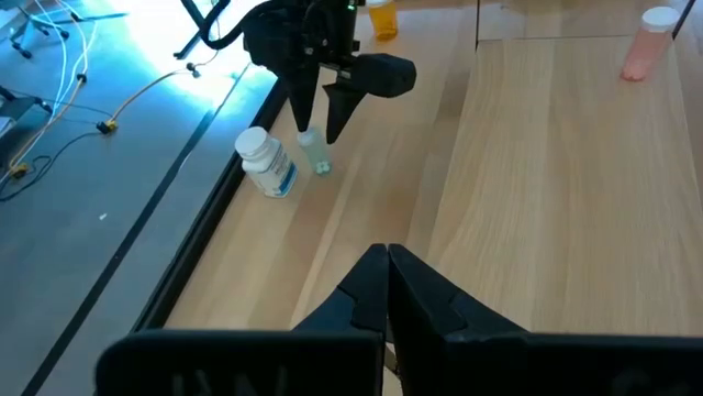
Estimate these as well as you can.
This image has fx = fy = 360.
- From the camera's viewpoint, should the small pink medicine bottle @ x=660, y=18 be moved right or left to close the sideways gap to the white bottle @ x=269, y=168?
= left
- Should someone behind the camera, looking the same way, grab the small pink medicine bottle @ x=660, y=18 with their left or right hand if they want to reach across their body?
= left
- When the gripper slides sideways to push the white bottle @ x=269, y=168, which side of the gripper trails, left or right, from the camera's view?
= right
